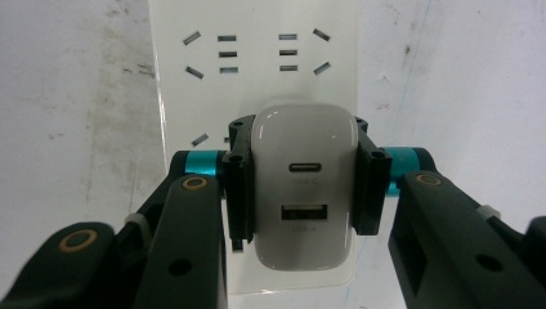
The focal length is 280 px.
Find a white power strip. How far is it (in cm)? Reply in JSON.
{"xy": [249, 53], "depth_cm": 11.6}
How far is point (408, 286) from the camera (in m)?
0.072
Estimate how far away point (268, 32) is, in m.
0.115
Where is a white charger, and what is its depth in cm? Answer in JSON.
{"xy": [304, 138], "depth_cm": 9.1}
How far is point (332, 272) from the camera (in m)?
0.130
